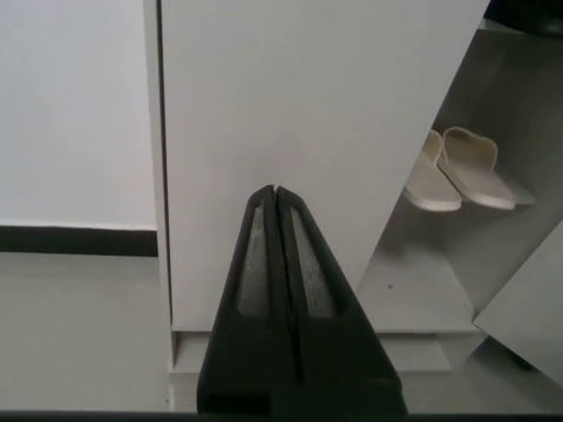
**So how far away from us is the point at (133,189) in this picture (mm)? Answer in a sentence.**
The distance from the camera to the point at (133,189) is 711 mm.

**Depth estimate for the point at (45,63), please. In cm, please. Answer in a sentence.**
The point at (45,63) has a depth from the camera of 54.8 cm.

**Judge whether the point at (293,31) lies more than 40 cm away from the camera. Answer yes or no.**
no

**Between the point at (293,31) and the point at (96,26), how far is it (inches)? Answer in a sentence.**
A string stretched from the point at (96,26) to the point at (293,31) would measure 15.2 in.

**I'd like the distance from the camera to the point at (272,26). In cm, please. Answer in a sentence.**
In this image, the depth of the point at (272,26) is roughly 28.4 cm.

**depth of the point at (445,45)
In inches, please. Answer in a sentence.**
The range from the camera to the point at (445,45) is 12.6 in.

